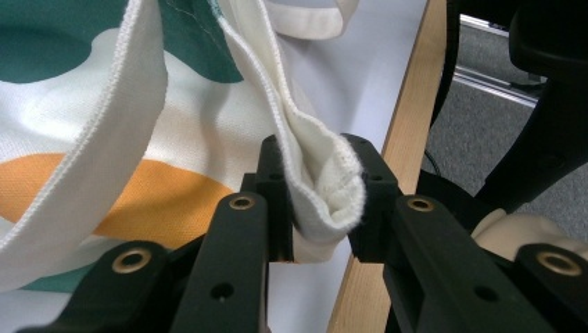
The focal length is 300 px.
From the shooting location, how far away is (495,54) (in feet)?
3.954

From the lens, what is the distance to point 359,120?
22.9 cm

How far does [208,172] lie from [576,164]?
13.82 inches

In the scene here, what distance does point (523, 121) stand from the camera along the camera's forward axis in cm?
104.2

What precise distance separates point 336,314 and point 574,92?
26.4cm

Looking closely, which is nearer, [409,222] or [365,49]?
[409,222]

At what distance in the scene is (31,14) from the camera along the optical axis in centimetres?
18.4

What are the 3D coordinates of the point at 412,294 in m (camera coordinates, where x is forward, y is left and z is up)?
(0.071, -0.028, -0.030)

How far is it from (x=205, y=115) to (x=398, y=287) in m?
0.154

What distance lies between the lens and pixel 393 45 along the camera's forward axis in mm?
272

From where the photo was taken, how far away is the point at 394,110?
0.239 m

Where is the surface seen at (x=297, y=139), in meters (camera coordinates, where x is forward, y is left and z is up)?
(0.101, -0.001, 0.009)

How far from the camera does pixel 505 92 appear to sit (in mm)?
1084

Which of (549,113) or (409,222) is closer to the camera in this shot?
(409,222)

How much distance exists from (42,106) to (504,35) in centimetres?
160.8

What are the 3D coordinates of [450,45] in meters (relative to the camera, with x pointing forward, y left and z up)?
(0.293, -0.153, 0.119)

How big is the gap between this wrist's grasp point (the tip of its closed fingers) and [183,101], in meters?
0.117

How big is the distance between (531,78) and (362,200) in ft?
4.695

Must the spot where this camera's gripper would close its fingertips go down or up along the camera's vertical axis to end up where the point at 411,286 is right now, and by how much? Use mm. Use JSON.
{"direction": "down", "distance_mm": 34}

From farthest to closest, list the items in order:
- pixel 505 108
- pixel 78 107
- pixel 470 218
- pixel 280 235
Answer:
pixel 505 108
pixel 470 218
pixel 78 107
pixel 280 235

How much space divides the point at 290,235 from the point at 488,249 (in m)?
0.247

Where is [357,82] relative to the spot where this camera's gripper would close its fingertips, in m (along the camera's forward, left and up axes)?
(0.140, -0.047, 0.064)

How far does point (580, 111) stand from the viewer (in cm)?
25.6

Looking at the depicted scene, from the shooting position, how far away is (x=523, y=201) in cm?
36.7

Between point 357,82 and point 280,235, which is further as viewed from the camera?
point 357,82

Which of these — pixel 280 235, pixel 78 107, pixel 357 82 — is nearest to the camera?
pixel 280 235

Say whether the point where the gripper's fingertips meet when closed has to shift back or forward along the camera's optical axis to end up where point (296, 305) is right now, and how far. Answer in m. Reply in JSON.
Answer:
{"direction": "forward", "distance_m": 0.051}
